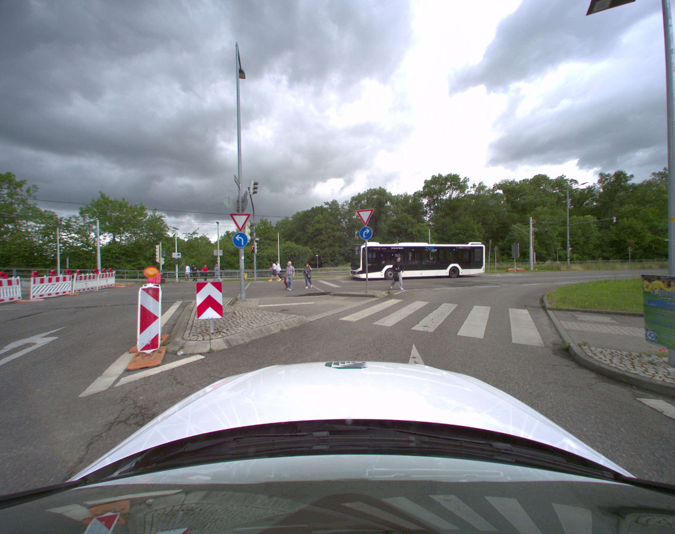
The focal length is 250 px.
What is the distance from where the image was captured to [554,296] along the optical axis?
364 inches

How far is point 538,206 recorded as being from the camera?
6175cm

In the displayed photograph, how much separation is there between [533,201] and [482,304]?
6796 centimetres

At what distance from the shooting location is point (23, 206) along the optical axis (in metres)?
30.4

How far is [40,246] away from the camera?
2855cm

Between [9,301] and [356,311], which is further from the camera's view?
[9,301]

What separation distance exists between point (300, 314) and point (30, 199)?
1762 inches

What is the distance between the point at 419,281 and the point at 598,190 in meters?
92.2

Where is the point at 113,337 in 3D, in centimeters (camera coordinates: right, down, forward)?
(-490, 151, 541)

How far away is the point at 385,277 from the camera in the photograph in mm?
20248

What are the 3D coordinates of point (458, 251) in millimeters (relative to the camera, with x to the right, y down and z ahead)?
(11374, -1314, 24605)

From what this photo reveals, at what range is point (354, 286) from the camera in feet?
51.2

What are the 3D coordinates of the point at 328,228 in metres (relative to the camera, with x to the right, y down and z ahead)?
(-3.39, -9.39, 64.09)

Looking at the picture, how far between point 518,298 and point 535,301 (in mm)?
943

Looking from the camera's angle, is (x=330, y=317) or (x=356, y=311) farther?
(x=356, y=311)

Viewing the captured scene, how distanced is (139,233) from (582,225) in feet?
276

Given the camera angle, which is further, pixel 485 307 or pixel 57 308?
pixel 57 308

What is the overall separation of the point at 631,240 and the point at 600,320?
73.1 metres

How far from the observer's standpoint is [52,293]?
1209 cm

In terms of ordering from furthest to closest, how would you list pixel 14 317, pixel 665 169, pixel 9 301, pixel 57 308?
pixel 9 301
pixel 57 308
pixel 14 317
pixel 665 169

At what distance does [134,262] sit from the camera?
3325 centimetres

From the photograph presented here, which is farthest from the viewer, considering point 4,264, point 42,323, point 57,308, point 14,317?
point 4,264

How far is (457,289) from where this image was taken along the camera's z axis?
13.0 m
